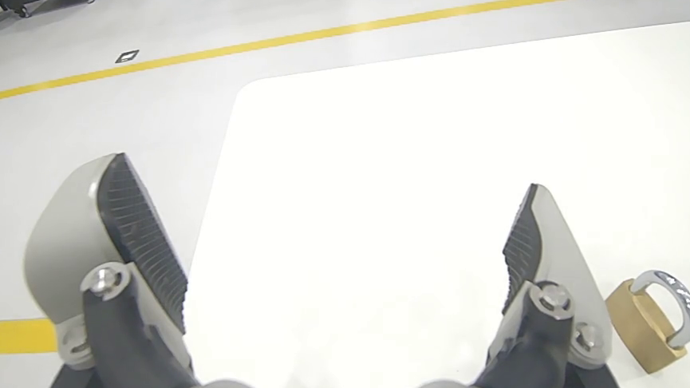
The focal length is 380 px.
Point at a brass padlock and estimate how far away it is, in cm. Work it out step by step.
Location: (642, 326)
Edges: (632, 280), (683, 356)
Apparent span = √((683 - 632)² + (356 - 280)²) = 92 px
True span ≈ 4.4 cm
Depth = focal length × true span / apparent span = 380 × 4.4 / 92 = 18.2 cm
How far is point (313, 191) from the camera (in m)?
0.342
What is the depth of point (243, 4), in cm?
251.2
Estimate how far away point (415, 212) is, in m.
0.310
